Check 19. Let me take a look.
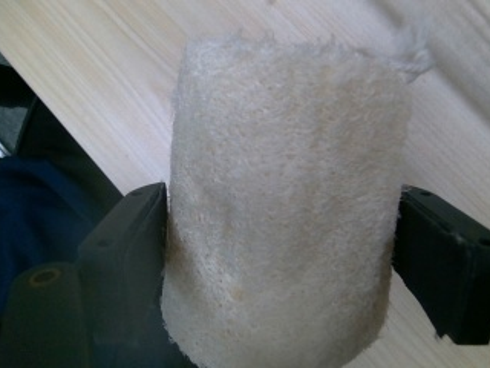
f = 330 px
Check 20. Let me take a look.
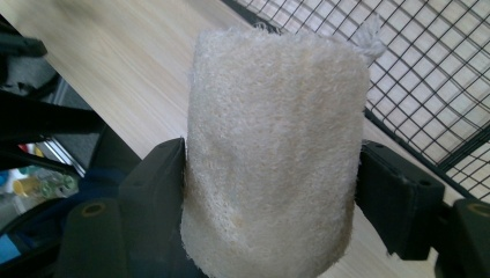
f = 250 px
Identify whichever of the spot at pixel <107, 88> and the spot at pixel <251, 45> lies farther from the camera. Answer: the spot at pixel <107, 88>
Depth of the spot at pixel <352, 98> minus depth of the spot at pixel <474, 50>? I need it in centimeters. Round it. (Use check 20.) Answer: -11 cm
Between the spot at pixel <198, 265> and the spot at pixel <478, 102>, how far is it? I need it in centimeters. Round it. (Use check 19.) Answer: 14 cm
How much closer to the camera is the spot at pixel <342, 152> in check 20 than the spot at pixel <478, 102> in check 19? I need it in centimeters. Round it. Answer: 6 cm
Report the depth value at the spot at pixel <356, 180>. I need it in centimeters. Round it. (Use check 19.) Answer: 7 cm
